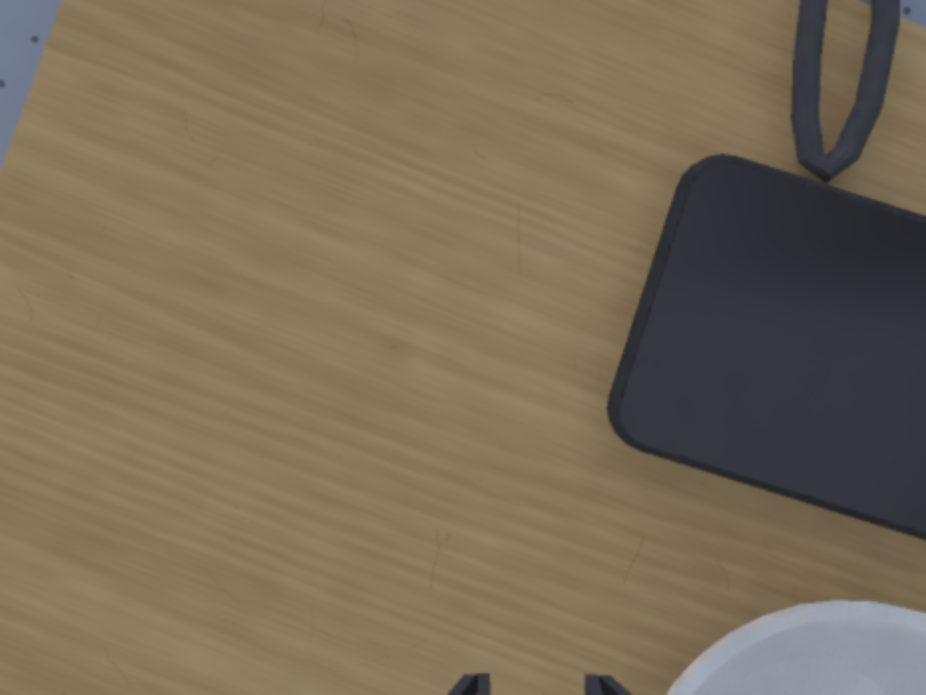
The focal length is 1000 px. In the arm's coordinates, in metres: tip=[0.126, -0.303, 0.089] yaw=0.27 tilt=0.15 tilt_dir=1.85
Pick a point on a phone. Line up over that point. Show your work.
Phone: pixel (869, 365)
Spot straight below the gripper: (500, 492)
Offset right in the image ≈ 0.082 m
Offset up in the image ≈ 0.031 m
Image right, in the arm's axes = (cos(yaw), sin(yaw)) = (cos(0.27), sin(0.27)) = (0.964, 0.267)
Image up, in the arm's axes = (-sin(yaw), cos(yaw)) = (-0.267, 0.964)
Move = offset right · image right + offset up · image up = 0.082 · (0.964, 0.267) + 0.031 · (-0.267, 0.964) = (0.071, 0.052) m
New position = tip + move = (0.126, -0.303) + (0.071, 0.052) = (0.197, -0.251) m
Length of the move = √(0.071² + 0.052²) = 0.088 m
Lined up to begin with (within 0.02 m)? 0.088 ≥ 0.02, so no
